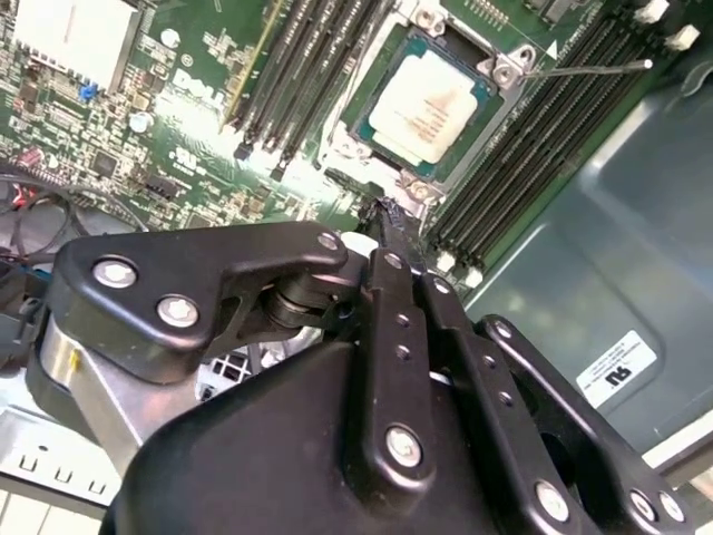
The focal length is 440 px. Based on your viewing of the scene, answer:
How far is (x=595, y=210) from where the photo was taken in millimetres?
217

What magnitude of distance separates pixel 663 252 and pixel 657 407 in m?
0.06

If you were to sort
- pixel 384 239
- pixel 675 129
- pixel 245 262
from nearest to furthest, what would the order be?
1. pixel 245 262
2. pixel 384 239
3. pixel 675 129

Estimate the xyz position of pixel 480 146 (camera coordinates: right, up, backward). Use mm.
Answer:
(66, 62, -233)

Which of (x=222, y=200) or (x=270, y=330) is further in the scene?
(x=222, y=200)

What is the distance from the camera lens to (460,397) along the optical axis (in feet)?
0.30

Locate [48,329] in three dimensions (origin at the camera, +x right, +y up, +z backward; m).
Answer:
(-0.052, -0.011, -0.074)

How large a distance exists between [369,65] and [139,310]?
0.18 m

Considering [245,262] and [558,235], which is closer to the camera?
[245,262]

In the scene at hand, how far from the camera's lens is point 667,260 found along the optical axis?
168 millimetres

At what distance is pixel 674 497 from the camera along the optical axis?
0.299 feet

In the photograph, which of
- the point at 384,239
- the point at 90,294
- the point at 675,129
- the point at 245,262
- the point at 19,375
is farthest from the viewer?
the point at 19,375

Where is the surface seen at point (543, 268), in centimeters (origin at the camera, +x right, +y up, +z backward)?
(9.9, -0.2, -23.2)

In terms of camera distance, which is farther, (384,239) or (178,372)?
(384,239)

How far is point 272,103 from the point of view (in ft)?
0.72

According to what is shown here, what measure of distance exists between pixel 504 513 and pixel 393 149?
0.19 metres

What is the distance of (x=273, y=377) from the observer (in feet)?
0.25

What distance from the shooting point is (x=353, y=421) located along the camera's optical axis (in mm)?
70

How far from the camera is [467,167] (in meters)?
0.24

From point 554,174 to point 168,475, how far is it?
0.24 m

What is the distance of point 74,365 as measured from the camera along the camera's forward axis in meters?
0.07

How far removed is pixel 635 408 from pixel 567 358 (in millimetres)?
39

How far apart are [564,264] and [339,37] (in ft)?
0.51
